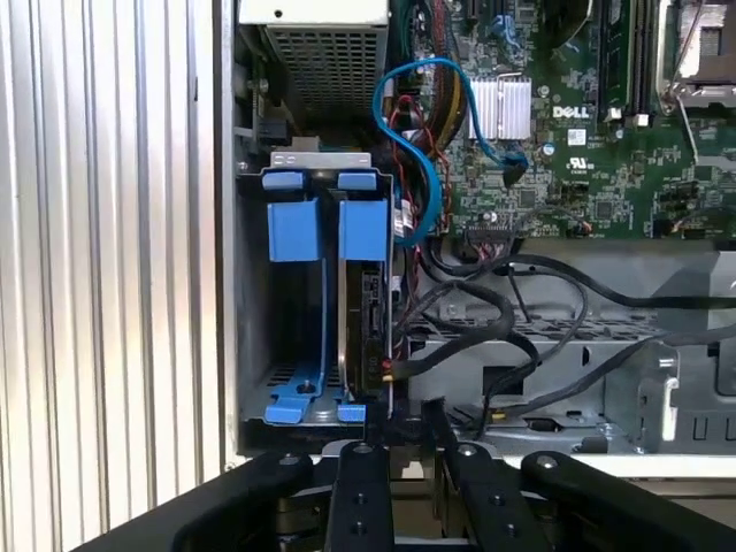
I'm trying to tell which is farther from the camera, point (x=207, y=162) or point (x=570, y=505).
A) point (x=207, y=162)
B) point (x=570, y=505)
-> A) point (x=207, y=162)
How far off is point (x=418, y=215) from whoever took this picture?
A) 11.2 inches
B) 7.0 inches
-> A) 11.2 inches
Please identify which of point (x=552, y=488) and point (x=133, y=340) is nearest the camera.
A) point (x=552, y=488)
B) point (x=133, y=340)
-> A) point (x=552, y=488)
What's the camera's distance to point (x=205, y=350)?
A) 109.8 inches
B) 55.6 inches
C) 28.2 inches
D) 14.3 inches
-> D) 14.3 inches
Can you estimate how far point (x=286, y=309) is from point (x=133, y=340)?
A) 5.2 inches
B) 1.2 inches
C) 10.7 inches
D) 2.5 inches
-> A) 5.2 inches
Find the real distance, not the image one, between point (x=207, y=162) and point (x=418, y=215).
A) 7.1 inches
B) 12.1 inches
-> A) 7.1 inches
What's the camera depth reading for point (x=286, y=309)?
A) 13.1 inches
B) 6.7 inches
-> A) 13.1 inches
